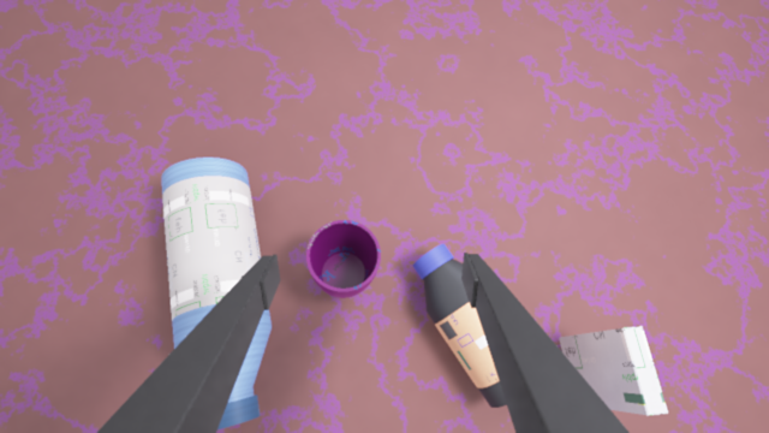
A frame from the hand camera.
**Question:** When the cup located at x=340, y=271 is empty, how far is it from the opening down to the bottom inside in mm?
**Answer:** 56mm.

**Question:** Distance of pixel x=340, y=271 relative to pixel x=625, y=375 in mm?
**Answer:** 207mm.

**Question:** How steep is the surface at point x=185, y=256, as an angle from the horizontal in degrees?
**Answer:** 22 degrees.

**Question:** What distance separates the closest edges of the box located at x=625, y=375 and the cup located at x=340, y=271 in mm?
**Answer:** 157mm.

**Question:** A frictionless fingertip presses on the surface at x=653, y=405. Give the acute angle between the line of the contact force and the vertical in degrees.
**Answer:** 2 degrees.

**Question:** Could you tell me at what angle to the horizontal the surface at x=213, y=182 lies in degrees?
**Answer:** 22 degrees.

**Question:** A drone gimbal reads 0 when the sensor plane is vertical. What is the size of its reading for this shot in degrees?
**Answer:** 68 degrees.

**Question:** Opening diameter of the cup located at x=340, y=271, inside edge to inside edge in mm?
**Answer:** 46mm.

